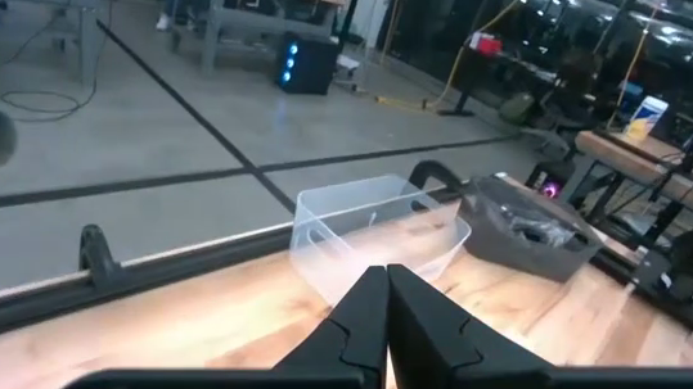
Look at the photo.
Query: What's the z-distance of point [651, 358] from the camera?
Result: About 21.2 inches
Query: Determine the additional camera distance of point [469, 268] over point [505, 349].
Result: About 20.9 inches
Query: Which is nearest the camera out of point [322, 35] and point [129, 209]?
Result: Point [129, 209]
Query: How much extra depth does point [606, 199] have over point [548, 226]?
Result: About 75.8 inches
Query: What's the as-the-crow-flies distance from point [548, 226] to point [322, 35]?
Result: About 142.2 inches
